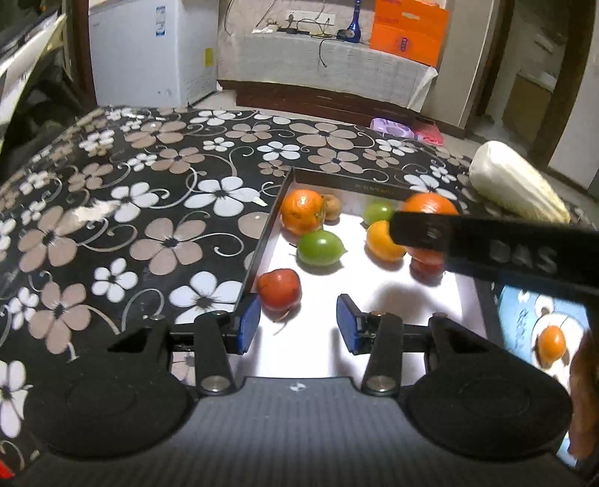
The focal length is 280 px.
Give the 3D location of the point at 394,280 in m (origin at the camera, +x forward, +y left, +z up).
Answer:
(0.223, -0.080, -0.038)

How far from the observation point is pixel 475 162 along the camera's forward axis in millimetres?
343

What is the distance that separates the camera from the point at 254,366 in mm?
163

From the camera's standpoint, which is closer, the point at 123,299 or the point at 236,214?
the point at 123,299

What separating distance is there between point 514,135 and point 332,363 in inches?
137.51

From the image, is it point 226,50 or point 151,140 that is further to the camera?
point 226,50

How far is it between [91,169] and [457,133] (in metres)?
2.278

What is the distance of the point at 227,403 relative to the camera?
52 mm

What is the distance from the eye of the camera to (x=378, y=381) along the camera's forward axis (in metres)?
0.061

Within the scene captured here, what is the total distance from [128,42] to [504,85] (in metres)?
3.741

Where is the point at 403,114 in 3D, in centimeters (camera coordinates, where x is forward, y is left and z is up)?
(151.7, -63.7, 73.7)

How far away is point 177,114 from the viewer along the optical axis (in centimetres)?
44.1

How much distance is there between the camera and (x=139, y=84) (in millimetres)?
1412

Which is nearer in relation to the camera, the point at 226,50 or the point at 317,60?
the point at 317,60

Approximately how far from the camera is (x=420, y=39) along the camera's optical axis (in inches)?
46.07

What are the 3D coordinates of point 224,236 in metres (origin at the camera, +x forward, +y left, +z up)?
(0.245, 0.067, -0.001)

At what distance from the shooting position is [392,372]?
6.4 centimetres

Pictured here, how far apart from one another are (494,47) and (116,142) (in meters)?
2.290

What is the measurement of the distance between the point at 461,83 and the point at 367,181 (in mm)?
2037

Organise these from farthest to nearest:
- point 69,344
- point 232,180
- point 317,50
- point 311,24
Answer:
1. point 311,24
2. point 317,50
3. point 232,180
4. point 69,344

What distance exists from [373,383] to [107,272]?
0.754 feet

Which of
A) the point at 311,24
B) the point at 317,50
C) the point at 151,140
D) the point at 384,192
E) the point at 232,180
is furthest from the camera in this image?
the point at 311,24

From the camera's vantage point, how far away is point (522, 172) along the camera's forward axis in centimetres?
29.0
